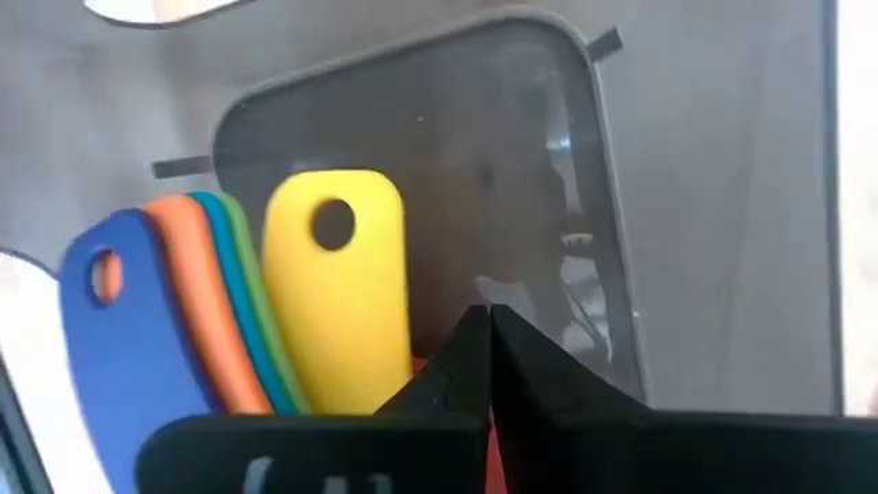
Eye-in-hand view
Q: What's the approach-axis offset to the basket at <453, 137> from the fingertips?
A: Around 0.041 m
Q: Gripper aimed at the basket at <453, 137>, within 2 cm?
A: Nope
